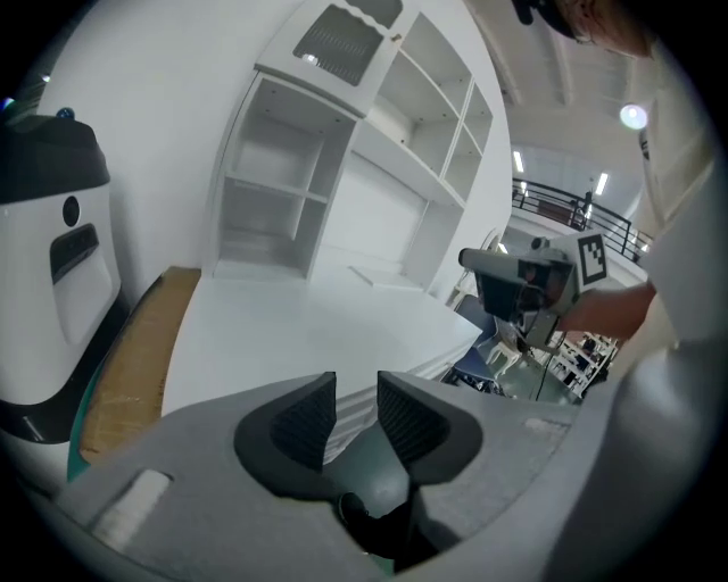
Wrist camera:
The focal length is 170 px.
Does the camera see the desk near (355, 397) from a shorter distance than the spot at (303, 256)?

yes

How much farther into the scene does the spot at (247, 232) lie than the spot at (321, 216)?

8.6 cm

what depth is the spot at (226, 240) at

50.6 cm

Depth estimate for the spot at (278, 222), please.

58.6 cm

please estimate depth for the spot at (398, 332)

44.7 cm

